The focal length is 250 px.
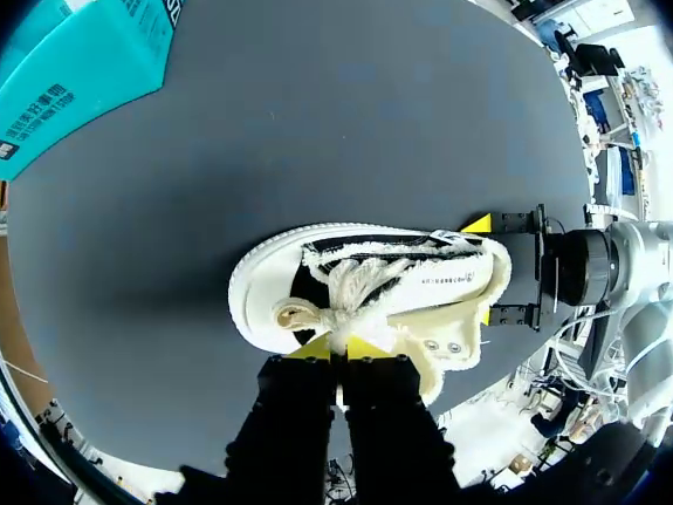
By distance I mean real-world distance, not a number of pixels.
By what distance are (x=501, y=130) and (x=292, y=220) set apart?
0.30 m

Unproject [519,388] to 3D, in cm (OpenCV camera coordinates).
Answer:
(161.2, 123.1, 150.0)

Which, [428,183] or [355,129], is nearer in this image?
[355,129]

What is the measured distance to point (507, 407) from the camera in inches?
59.12

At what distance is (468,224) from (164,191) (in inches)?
12.13

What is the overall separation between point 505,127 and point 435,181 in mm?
173

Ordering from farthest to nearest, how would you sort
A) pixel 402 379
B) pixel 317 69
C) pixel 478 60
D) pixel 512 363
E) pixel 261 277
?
pixel 512 363 → pixel 478 60 → pixel 317 69 → pixel 261 277 → pixel 402 379

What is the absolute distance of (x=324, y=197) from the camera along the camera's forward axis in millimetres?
208

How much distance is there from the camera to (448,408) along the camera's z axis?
0.895 feet

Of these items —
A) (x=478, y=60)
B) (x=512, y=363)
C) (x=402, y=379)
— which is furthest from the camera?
(x=512, y=363)

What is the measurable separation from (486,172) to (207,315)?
1.106 ft

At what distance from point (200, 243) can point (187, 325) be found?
0.249ft

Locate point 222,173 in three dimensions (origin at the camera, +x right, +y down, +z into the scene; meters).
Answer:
(-0.096, -0.065, 0.185)

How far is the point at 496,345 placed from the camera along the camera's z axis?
0.929ft

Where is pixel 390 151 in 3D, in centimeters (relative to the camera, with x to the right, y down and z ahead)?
(5.1, -9.6, 21.8)

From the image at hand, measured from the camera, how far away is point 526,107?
271 mm

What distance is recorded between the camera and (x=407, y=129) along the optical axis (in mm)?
221

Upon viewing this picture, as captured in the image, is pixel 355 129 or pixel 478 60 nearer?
pixel 355 129

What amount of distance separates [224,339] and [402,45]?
1.222 ft

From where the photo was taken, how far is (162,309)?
180mm

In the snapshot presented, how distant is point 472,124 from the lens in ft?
0.79

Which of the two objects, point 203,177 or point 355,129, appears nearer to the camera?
point 203,177

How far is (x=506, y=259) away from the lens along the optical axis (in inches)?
8.32
